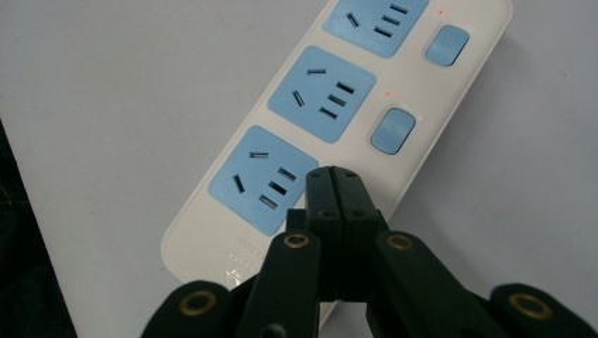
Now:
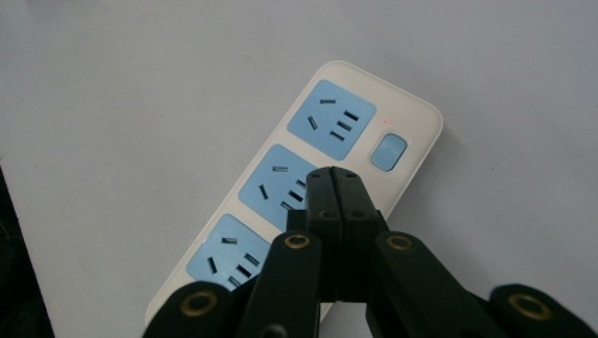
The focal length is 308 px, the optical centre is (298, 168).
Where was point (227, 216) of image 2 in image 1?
[255, 127]
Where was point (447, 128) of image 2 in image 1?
[508, 36]
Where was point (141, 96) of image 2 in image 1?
[150, 26]
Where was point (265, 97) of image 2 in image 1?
[290, 17]
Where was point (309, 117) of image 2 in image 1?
[349, 14]
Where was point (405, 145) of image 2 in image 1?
[467, 37]
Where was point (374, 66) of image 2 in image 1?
out of view
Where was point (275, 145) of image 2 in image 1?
[310, 47]
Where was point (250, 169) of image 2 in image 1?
[280, 76]
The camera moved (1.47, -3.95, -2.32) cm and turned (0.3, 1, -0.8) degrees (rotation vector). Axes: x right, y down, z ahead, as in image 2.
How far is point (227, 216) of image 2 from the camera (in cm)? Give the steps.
In image 1: (255, 127)
Lens distortion: small
Corrected for the turn = (255, 127) rotated by (-0.3, -1, 0.8) degrees = (250, 128)
Shift in y = 128 - 216 = -88 px
Pixels from centre = 128 - 168 = -40 px
Depth = (focal length * move down - pixels from centre * move ahead) / shift = (308 * (-3.95) - (-40) * (-2.32)) / (-88) = (-1216.6 - 92.8) / (-88) = -1309.4 / (-88) = 14.9 cm
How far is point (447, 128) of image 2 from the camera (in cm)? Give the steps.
In image 1: (508, 36)
Lens distortion: small
Corrected for the turn = (508, 36) rotated by (-0.3, -1, 0.8) degrees = (502, 42)
Shift in y = 42 - 128 = -86 px
Pixels from centre = 42 - 168 = -126 px
Depth = (focal length * move down - pixels from centre * move ahead) / shift = (308 * (-3.95) - (-126) * (-2.32)) / (-86) = (-1216.6 - 292.32) / (-86) = -1508.92 / (-86) = 17.5 cm
